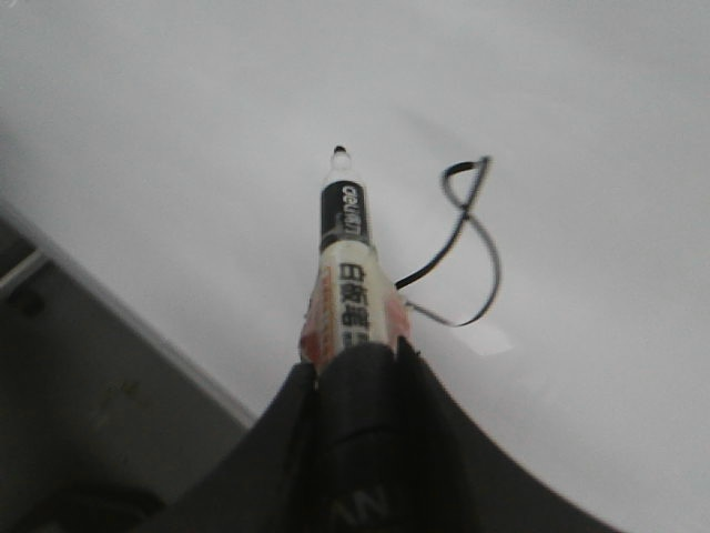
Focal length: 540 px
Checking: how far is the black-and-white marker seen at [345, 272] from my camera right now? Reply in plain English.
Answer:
The black-and-white marker seen at [345, 272] has a depth from the camera of 5.4 in.
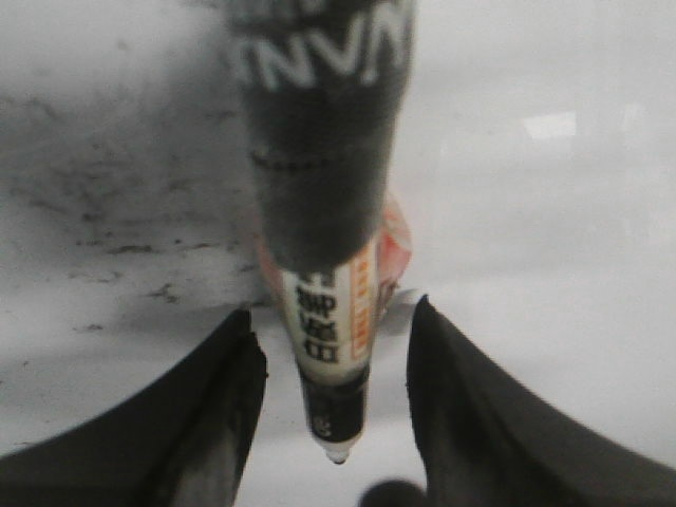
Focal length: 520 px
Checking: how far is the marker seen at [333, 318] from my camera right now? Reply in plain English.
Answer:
The marker seen at [333, 318] has a depth from the camera of 3.5 in.
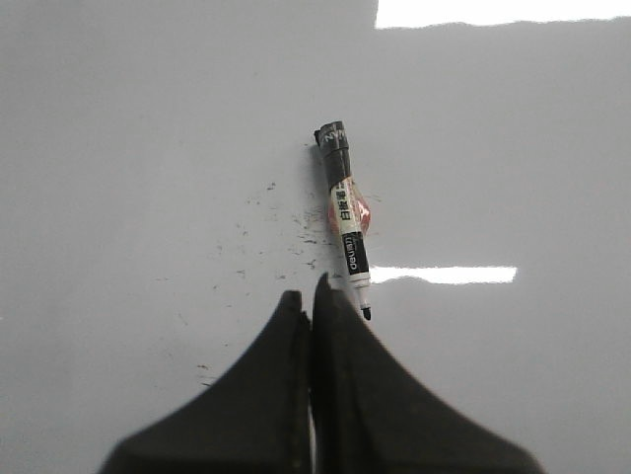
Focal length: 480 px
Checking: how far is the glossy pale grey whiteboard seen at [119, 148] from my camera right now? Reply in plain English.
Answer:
The glossy pale grey whiteboard seen at [119, 148] has a depth from the camera of 14.3 in.
